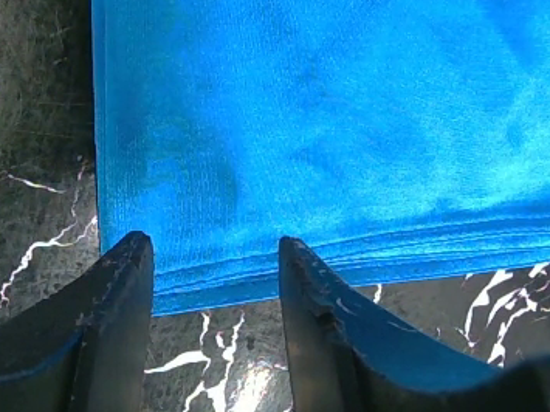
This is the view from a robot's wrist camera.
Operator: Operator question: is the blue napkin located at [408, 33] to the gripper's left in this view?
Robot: No
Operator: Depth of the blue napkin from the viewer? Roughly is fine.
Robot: 17 centimeters.
